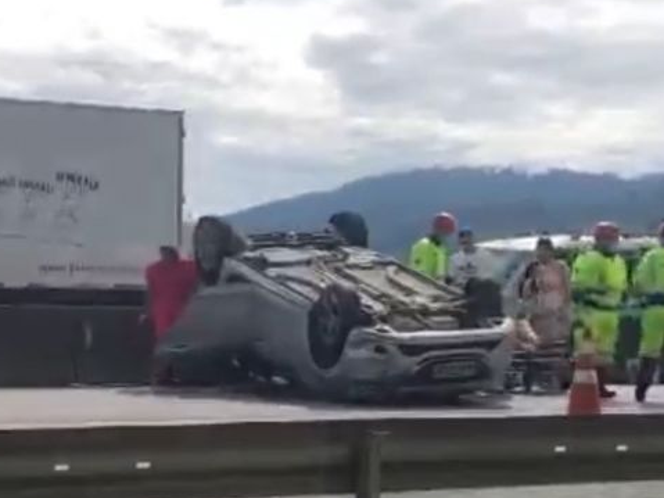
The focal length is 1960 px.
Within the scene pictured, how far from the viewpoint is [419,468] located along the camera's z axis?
26.6ft

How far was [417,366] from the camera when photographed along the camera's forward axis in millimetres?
16439

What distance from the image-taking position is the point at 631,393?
774 inches

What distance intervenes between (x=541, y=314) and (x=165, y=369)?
3.99 metres

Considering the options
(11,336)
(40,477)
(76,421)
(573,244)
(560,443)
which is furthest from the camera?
(573,244)

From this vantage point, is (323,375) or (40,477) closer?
(40,477)

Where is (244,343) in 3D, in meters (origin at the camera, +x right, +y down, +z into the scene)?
(-0.83, 0.89, 18.53)

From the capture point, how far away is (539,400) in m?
18.1

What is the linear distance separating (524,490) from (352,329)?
6112 mm

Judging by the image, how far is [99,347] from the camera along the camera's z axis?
22.8 meters

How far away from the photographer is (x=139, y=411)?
1552 centimetres

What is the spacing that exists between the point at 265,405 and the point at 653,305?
370 cm

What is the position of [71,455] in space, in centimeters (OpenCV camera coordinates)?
(-99, 79, 744)

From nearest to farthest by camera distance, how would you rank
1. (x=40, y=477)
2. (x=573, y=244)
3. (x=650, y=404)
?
(x=40, y=477) → (x=650, y=404) → (x=573, y=244)

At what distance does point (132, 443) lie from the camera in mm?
7569

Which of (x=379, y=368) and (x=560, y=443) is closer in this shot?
(x=560, y=443)

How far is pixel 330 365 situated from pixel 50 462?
31.6 feet

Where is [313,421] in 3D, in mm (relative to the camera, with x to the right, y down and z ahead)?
(-75, 712, 8096)

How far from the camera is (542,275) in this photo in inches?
799

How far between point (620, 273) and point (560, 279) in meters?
1.61

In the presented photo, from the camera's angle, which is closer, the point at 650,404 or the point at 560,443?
the point at 560,443

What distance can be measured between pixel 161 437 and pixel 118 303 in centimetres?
2270

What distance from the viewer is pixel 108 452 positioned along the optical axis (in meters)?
7.50
